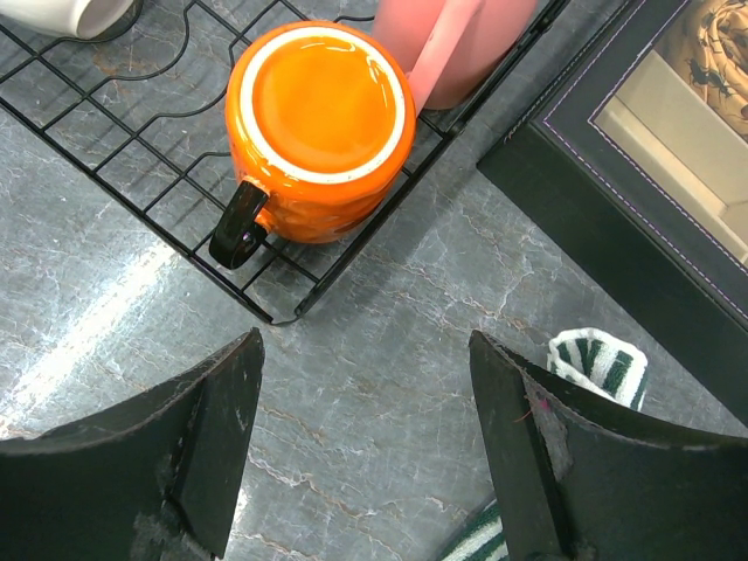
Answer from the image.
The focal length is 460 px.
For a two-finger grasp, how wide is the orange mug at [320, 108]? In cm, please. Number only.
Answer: 7.5
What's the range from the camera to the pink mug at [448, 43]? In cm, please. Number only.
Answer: 21.3
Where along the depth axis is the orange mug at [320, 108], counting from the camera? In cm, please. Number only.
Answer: 19.6
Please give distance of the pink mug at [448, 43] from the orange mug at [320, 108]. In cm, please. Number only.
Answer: 7.1
